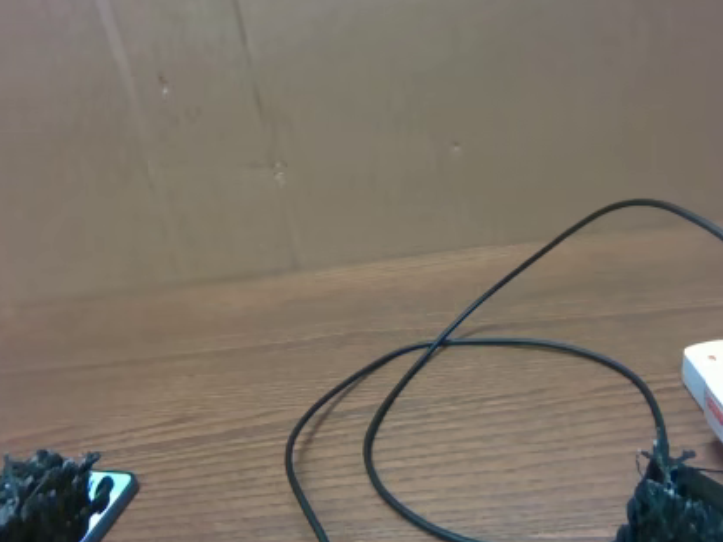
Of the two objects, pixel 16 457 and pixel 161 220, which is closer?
pixel 16 457

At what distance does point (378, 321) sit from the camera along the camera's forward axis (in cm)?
52.4

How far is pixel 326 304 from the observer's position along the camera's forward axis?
0.577 m

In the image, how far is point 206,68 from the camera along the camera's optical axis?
589 millimetres

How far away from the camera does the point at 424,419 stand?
39.1 centimetres

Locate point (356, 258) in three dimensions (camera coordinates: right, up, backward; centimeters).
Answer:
(-0.6, 1.4, -65.7)

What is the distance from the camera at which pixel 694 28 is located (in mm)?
518

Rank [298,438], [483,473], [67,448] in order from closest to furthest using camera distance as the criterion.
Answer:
[483,473] → [298,438] → [67,448]

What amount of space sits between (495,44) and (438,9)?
0.064 m

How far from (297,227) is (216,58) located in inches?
7.72

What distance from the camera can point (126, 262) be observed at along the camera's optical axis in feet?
2.280

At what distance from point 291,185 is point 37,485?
0.565 meters

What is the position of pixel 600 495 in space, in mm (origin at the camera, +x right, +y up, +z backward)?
(131, -123, -306)

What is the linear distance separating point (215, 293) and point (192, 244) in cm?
6.9

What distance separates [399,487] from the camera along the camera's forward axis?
0.339 m

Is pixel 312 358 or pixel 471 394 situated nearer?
pixel 471 394

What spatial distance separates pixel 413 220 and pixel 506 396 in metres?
0.278

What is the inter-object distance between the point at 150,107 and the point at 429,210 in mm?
322

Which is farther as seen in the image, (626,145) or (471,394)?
(626,145)

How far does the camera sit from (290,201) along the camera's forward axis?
63.8 cm

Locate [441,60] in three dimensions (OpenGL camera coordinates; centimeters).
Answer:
(7.9, 20.7, -55.6)

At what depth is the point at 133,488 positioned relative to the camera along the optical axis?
37.5 cm

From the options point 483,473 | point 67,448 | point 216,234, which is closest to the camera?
point 483,473
